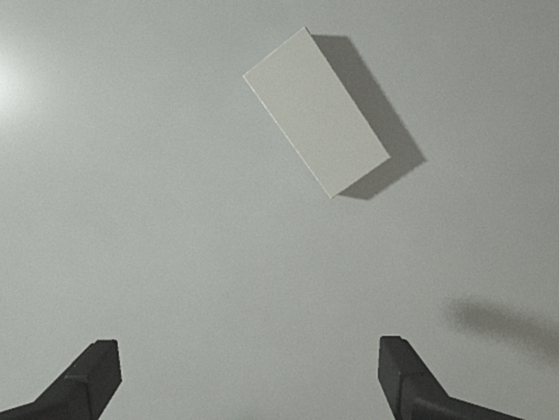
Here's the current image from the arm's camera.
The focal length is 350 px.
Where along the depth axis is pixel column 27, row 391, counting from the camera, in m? Looks like 0.272 m.
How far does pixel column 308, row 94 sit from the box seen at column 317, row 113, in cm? Approximately 1.1 cm.
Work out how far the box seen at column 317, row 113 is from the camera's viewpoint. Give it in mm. I'd estimate 200 mm.
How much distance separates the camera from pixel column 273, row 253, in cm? Close to 24.2 cm.
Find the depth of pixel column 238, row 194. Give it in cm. The camera is 23.2 cm from pixel column 238, row 194.
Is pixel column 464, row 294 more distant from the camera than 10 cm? yes
